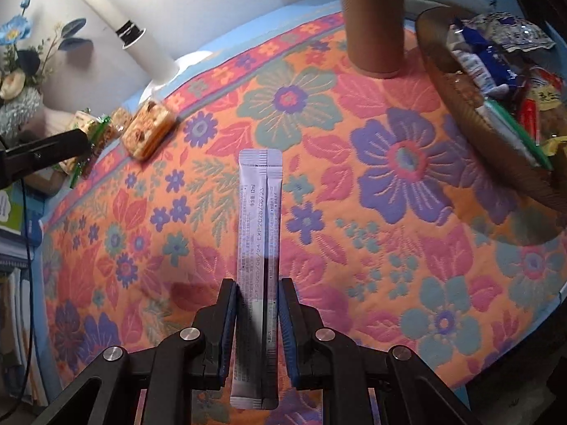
open gripper how much for the long pale sachet @ 259,234? Round it.
=> 2 centimeters.
